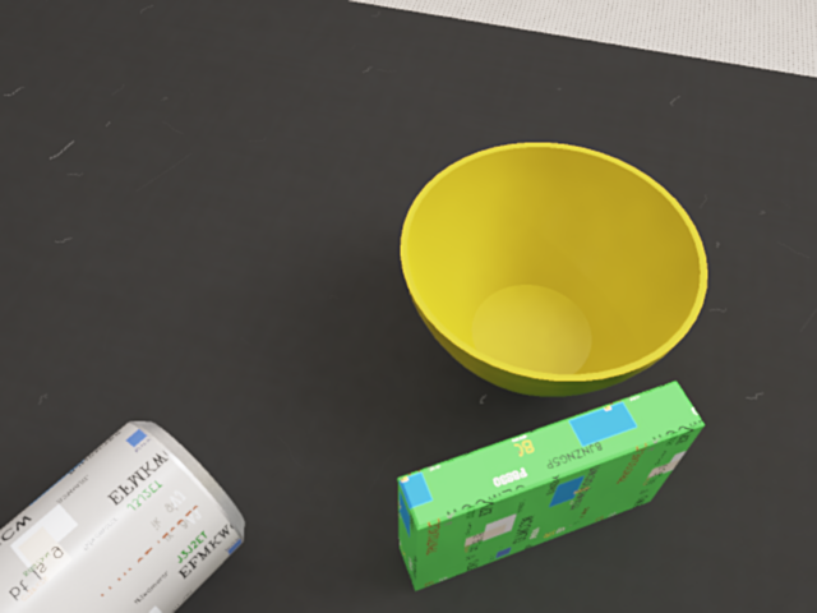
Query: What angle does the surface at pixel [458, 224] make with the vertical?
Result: 25°.
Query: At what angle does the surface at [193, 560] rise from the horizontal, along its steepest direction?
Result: 70°.
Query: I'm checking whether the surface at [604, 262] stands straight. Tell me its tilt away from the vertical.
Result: 31°.
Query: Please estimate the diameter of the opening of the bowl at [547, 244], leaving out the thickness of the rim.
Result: 10 centimeters.
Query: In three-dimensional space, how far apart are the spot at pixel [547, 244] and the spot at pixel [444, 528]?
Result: 14 centimeters.
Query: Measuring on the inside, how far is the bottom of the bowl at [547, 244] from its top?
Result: 5 centimeters.
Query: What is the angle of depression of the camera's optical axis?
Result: 55°.
